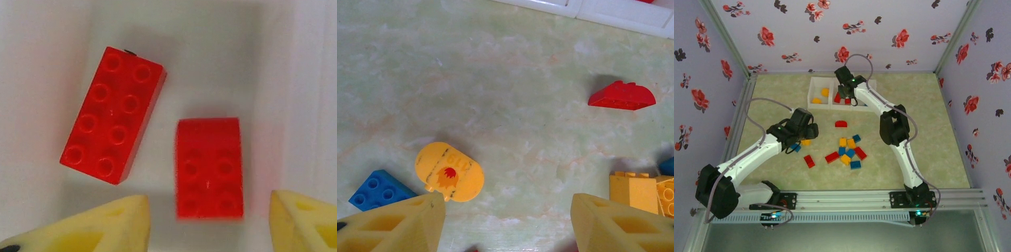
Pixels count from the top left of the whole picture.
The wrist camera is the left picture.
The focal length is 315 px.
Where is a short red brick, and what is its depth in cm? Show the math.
Location: (208, 166)
Edges: (207, 118), (210, 219)
Size in the image = √((210 − 207)² + (219 − 118)²) = 101 px
Actual size ≈ 4.9 cm
Distance from the camera = focal length × actual size ÷ size in the image = 315 × 4.9 ÷ 101 = 15.3 cm
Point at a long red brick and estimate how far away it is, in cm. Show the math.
Location: (113, 113)
Edges: (90, 175), (138, 57)
Size in the image = √((138 − 90)² + (175 − 57)²) = 127 px
Actual size ≈ 6.2 cm
Distance from the camera = focal length × actual size ÷ size in the image = 315 × 6.2 ÷ 127 = 15.4 cm
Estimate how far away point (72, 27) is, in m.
0.16
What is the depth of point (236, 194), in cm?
14.8
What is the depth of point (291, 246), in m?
0.07
